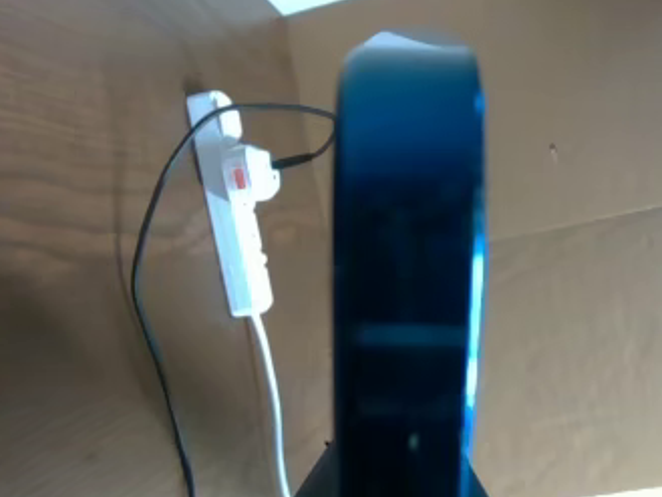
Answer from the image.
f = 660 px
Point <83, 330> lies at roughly 0.40 metres from the camera.
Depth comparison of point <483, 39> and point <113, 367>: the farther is point <483, 39>.
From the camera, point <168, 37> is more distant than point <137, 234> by 0.12 metres.
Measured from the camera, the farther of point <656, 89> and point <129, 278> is point <656, 89>.
